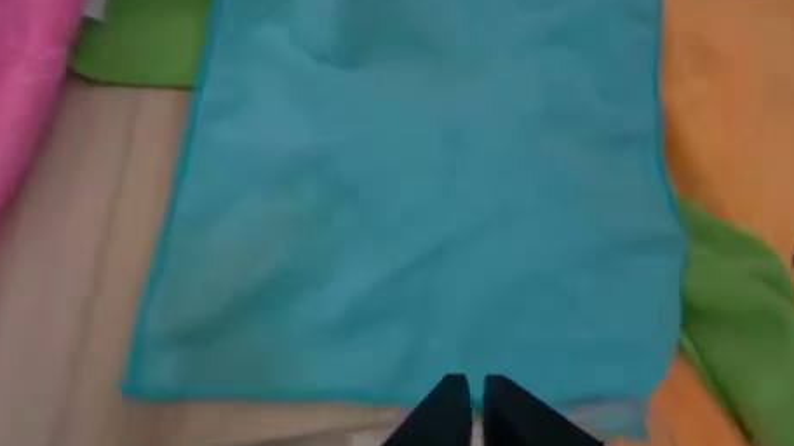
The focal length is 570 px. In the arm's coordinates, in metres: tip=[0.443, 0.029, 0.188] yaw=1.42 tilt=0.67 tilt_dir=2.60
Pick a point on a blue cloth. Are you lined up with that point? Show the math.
Blue cloth: at (422, 230)
Going straight down, the gripper lands at: (347, 439)
Gap right in the picture ≈ 0.027 m
Gap up in the picture ≈ 0.097 m
Picture right, in the arm's axes = (cos(yaw), sin(yaw)) = (cos(1.42), sin(1.42)) = (0.150, 0.989)
Picture up, in the arm's axes = (-sin(yaw), cos(yaw)) = (-0.989, 0.150)
Move = gap right × picture right + gap up × picture up = 0.027 × (0.150, 0.989) + 0.097 × (-0.989, 0.150) = (-0.092, 0.041) m
Goal = tip + move = (0.443, 0.029) + (-0.092, 0.041) = (0.351, 0.070) m
Length of the move = √((-0.092)² + 0.041²) = 0.101 m
Lined up (within 0.02 m)? 0.101 ≥ 0.02, so no
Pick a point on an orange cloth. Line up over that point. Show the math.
Orange cloth: at (760, 94)
Going straight down, the gripper lands at: (347, 439)
Gap right in the picture ≈ 0.298 m
Gap up in the picture ≈ 0.251 m
Picture right, in the arm's axes = (cos(yaw), sin(yaw)) = (cos(1.42), sin(1.42)) = (0.150, 0.989)
Picture up, in the arm's axes = (-sin(yaw), cos(yaw)) = (-0.989, 0.150)
Move = gap right × picture right + gap up × picture up = 0.298 × (0.150, 0.989) + 0.251 × (-0.989, 0.150) = (-0.204, 0.332) m
Goal = tip + move = (0.443, 0.029) + (-0.204, 0.332) = (0.239, 0.361) m
Length of the move = √((-0.204)² + 0.332²) = 0.390 m
Lined up before moving (within 0.02 m)? 0.390 ≥ 0.02, so no
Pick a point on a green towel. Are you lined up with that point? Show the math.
Green towel: at (747, 344)
Going straight down, the gripper lands at: (347, 439)
Gap right in the picture ≈ 0.223 m
Gap up in the picture ≈ 0.052 m
Picture right, in the arm's axes = (cos(yaw), sin(yaw)) = (cos(1.42), sin(1.42)) = (0.150, 0.989)
Picture up, in the arm's axes = (-sin(yaw), cos(yaw)) = (-0.989, 0.150)
Move = gap right × picture right + gap up × picture up = 0.223 × (0.150, 0.989) + 0.052 × (-0.989, 0.150) = (-0.018, 0.228) m
Goal = tip + move = (0.443, 0.029) + (-0.018, 0.228) = (0.425, 0.257) m
Length of the move = √((-0.018)² + 0.228²) = 0.229 m
Lined up (within 0.02 m)? 0.229 ≥ 0.02, so no
